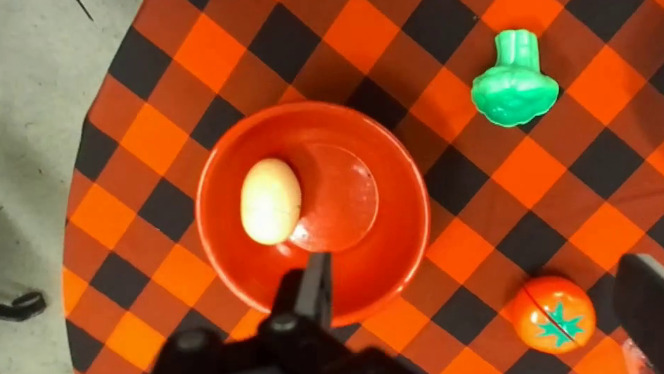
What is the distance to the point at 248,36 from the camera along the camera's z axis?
0.384 m

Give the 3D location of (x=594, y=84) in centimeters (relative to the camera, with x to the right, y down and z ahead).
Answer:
(18.6, -7.3, 35.6)

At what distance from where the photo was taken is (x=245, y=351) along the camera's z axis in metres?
0.114

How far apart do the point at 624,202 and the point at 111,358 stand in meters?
0.448

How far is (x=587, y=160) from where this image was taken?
36.8cm

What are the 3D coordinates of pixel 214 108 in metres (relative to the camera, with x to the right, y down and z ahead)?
(-0.088, -0.059, 0.400)

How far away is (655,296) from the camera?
0.431 feet

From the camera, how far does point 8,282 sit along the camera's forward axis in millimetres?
1264

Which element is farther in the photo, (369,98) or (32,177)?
(32,177)

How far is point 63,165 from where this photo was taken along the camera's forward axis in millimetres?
1161

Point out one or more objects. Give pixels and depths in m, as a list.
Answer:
- bowl (380, 206): 0.394 m
- green broccoli (516, 88): 0.317 m
- tomato (555, 314): 0.352 m

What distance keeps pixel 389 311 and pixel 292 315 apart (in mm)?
315

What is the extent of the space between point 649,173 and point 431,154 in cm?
16.1

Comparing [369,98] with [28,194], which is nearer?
[369,98]

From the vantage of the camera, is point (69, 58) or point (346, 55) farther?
point (69, 58)

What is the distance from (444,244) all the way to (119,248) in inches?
10.48

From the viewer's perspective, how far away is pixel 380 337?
425 mm

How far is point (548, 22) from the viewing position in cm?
35.2
